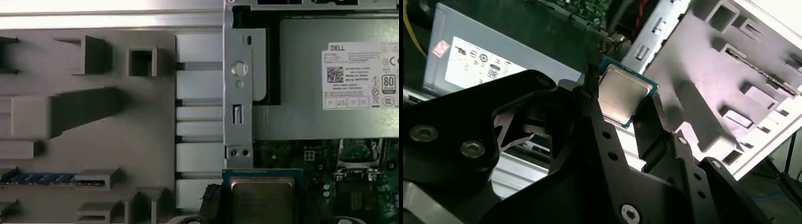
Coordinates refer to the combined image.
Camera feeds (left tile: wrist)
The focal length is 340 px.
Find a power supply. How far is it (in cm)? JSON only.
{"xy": [363, 75], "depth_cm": 21.3}
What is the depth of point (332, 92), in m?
0.212
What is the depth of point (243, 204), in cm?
15.2
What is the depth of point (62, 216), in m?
0.361
